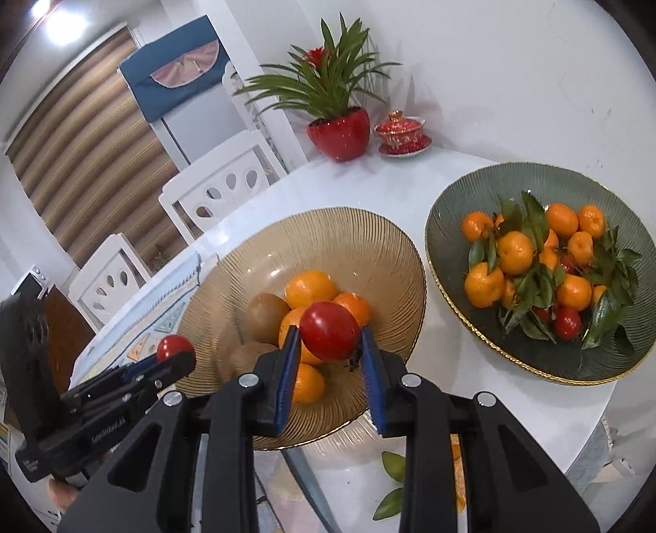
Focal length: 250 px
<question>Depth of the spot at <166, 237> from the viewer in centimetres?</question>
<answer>162 centimeters</answer>
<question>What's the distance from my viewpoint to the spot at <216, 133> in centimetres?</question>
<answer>95 centimeters</answer>
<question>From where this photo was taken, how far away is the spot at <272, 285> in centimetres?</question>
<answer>33 centimeters</answer>
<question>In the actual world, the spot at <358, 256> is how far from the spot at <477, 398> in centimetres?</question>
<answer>23 centimeters</answer>
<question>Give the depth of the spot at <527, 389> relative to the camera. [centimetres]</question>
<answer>14 centimeters</answer>
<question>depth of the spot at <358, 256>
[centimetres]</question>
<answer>28 centimeters</answer>
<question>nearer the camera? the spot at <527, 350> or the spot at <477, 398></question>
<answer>The spot at <477, 398></answer>
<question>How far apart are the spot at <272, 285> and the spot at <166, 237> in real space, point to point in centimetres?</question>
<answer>174 centimeters</answer>
